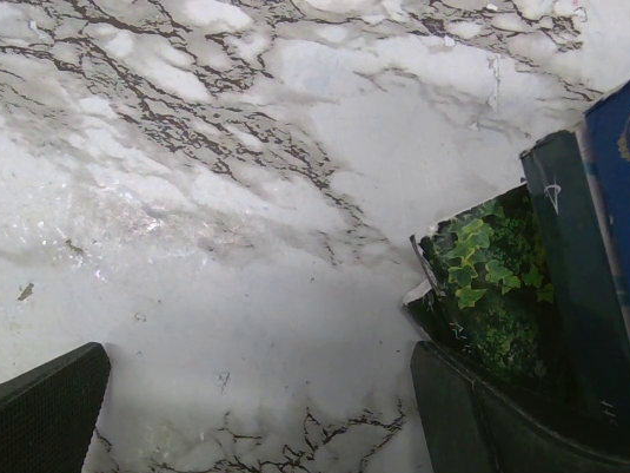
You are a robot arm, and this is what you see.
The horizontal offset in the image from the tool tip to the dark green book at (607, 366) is 8 centimeters right.
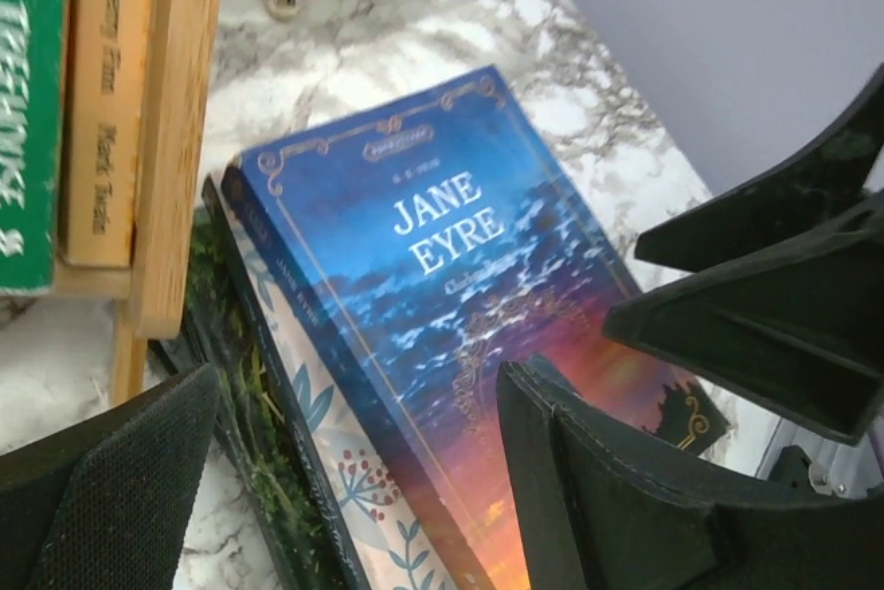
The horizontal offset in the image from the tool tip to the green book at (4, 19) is 8 centimeters left.
